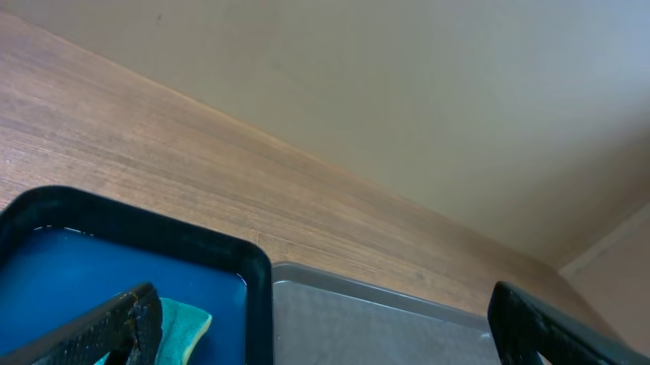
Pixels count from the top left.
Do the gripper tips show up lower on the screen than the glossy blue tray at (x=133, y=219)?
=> Yes.
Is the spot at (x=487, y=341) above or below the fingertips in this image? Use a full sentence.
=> The spot at (x=487, y=341) appears below the fingertips in the image.
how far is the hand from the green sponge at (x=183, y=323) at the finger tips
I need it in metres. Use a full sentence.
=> The green sponge at (x=183, y=323) is located 0.164 meters from the end effector's fingertips.
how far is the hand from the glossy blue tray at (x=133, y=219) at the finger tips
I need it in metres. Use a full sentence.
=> The glossy blue tray at (x=133, y=219) is located 0.227 meters from the end effector's fingertips.
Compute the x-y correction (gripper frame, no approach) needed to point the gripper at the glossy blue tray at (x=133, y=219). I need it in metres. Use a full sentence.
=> The alignment correction needed for the glossy blue tray at (x=133, y=219) in the gripper's frame is 0.154 meters left and 0.069 meters down.
